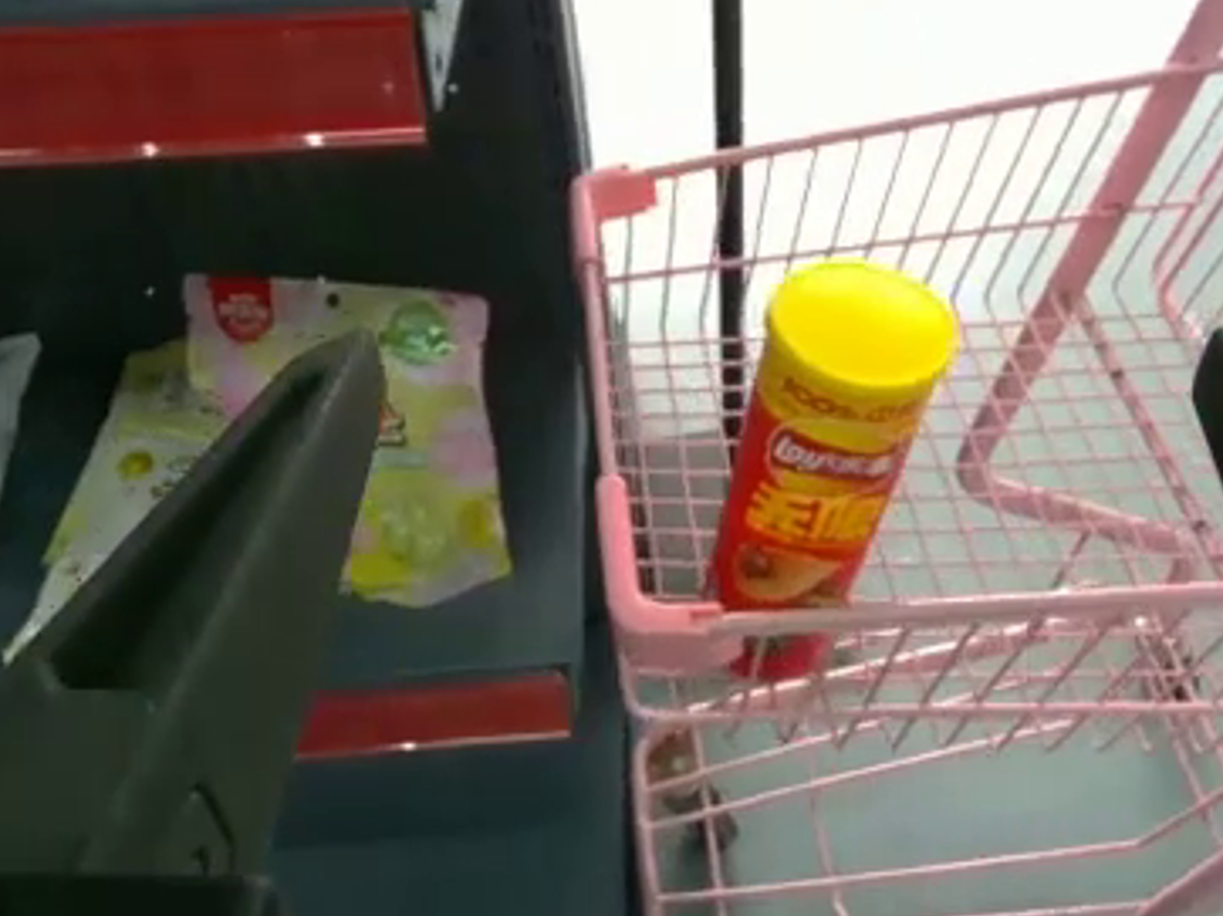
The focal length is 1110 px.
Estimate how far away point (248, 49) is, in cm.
33.9
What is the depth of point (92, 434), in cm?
76.7
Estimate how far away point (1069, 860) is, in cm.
109.0
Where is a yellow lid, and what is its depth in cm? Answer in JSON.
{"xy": [863, 329], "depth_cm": 39.8}
